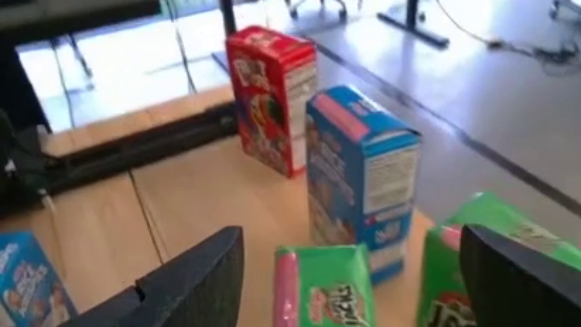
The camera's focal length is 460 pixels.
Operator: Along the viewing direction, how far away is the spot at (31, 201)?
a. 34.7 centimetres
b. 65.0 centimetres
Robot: b. 65.0 centimetres
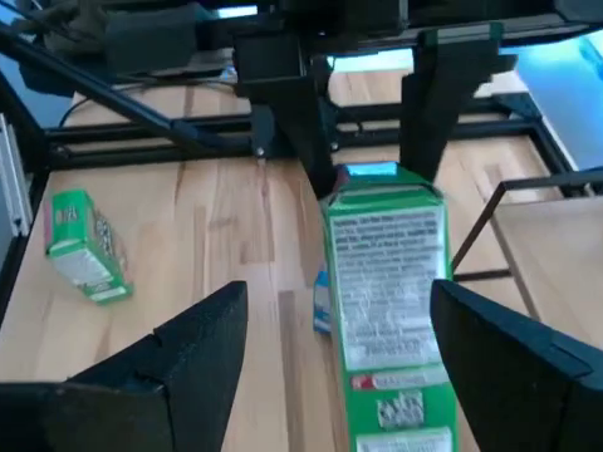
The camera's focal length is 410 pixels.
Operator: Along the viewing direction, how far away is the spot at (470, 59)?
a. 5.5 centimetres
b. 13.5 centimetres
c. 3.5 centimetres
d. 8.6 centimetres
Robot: b. 13.5 centimetres
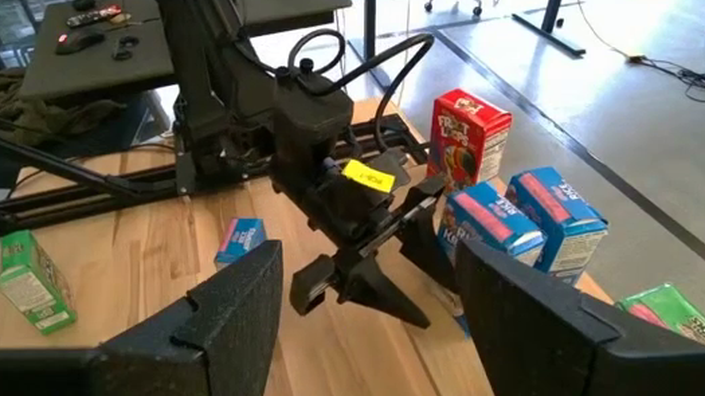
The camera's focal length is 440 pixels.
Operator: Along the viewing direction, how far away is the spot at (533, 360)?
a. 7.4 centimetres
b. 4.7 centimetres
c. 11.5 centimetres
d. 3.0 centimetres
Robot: a. 7.4 centimetres
